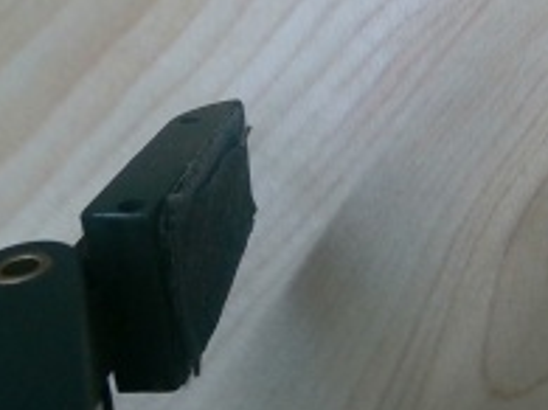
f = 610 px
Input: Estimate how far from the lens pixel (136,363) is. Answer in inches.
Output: Approximately 3.2in.
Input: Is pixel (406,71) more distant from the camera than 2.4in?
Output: yes
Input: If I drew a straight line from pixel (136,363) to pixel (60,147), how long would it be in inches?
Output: I'd say 3.0in.
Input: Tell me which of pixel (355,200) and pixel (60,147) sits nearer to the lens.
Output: The closer one is pixel (355,200).
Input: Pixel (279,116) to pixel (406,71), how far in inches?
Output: My estimate is 1.1in.
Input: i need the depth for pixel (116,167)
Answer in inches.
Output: I'd say 5.5in.
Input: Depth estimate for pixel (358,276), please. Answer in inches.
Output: Estimated at 4.7in.
